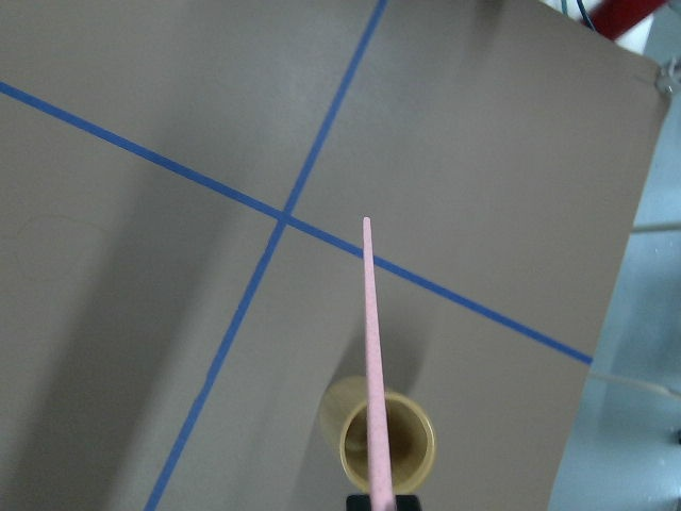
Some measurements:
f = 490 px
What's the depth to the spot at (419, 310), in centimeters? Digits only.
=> 55.2
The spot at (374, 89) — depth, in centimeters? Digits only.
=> 57.0
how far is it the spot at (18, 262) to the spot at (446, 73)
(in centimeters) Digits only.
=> 50.7
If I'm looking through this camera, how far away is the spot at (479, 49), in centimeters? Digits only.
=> 60.2
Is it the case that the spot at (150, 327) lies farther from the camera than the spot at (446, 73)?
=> no
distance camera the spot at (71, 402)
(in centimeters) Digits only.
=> 47.3
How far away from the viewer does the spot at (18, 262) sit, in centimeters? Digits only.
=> 47.9
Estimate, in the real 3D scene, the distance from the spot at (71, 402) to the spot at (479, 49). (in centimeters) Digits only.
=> 59.6
